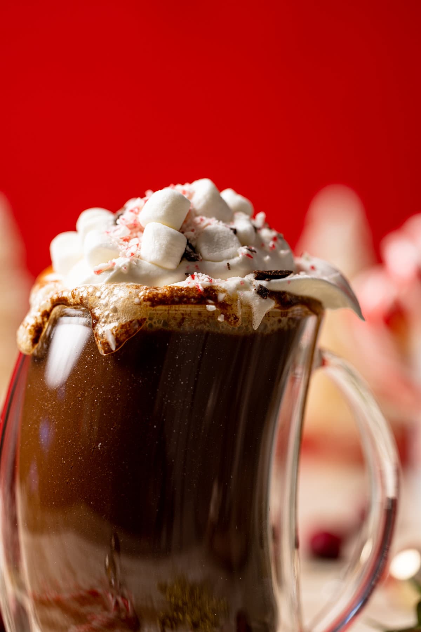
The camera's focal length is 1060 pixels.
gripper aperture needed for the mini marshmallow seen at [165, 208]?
13 millimetres
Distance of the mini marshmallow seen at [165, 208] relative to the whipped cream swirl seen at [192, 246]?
12 millimetres
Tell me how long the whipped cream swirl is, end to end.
75 millimetres
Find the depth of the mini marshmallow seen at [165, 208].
268 millimetres
